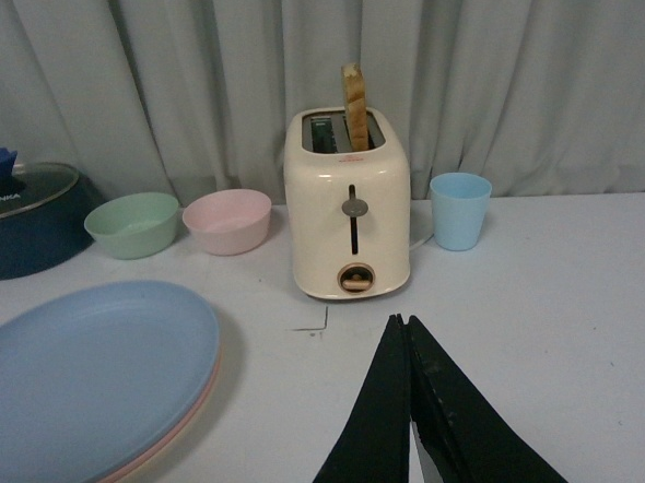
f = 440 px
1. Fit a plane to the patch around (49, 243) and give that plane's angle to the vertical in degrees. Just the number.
5
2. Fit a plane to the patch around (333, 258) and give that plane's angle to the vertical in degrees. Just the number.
4
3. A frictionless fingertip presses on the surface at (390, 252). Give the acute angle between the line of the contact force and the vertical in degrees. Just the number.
86
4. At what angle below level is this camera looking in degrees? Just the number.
33
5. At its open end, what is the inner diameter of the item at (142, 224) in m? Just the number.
0.104
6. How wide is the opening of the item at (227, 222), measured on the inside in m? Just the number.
0.111
